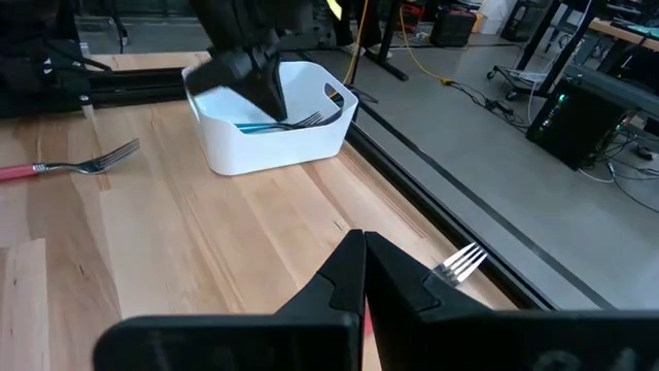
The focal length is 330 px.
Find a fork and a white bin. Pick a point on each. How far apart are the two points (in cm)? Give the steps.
Fork: at (463, 262), depth ≈ 35.3 cm
White bin: at (239, 153), depth ≈ 37.7 cm
Difference in the image plane ≈ 27.2 cm
Depth difference = 37.7 - 35.3 = 2.4 cm
Distance = √(difference in the image plane² + depth difference²) = √(27.2² + 2.4²) = 27.3 cm
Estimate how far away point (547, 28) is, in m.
3.218
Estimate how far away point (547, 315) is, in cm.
3.5
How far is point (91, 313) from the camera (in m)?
0.252
